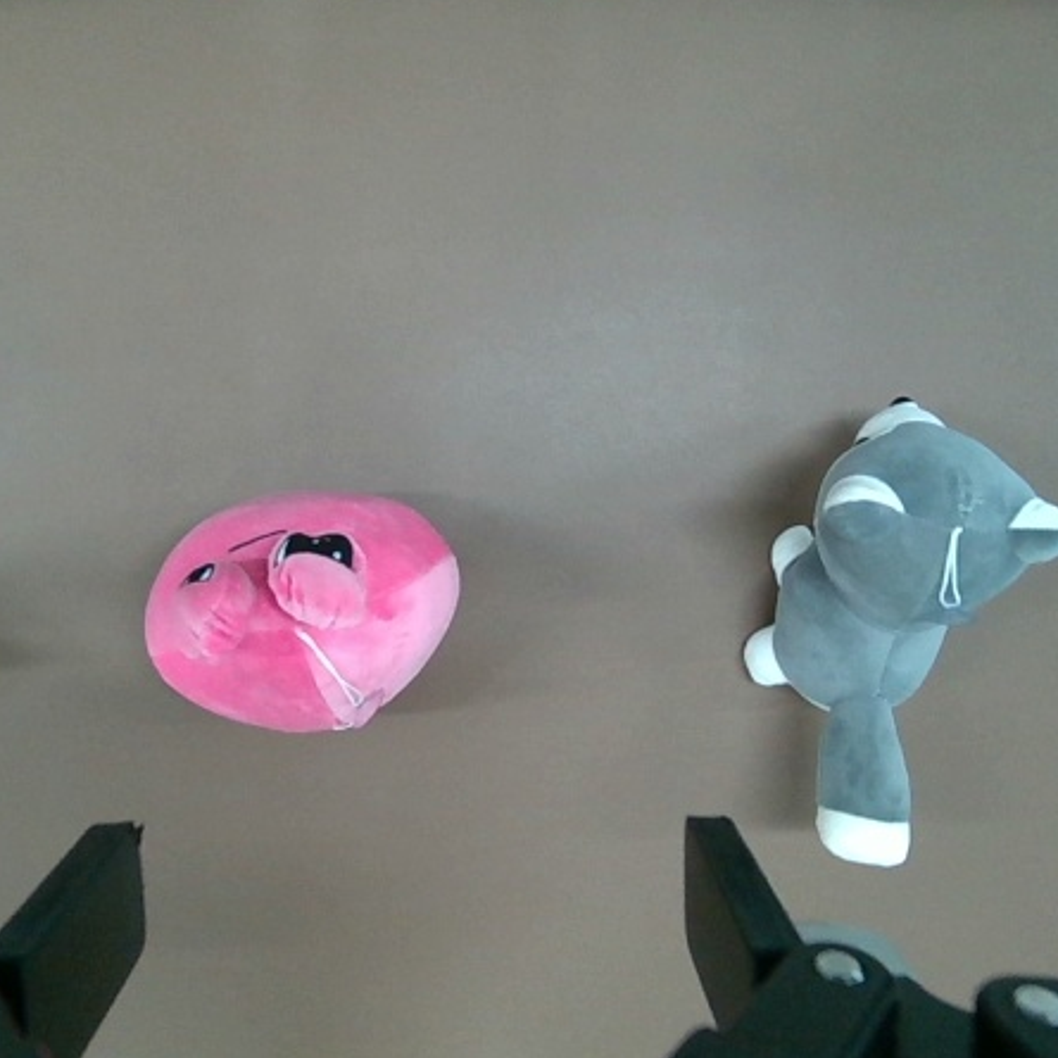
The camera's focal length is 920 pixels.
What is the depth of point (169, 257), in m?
0.635
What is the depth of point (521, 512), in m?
0.643
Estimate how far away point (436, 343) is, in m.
0.637
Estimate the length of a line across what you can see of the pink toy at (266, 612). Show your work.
True span ≈ 17.6 cm
Edge pixels: (146, 612), (452, 612)
Apparent span = 452 - 146 = 306 px
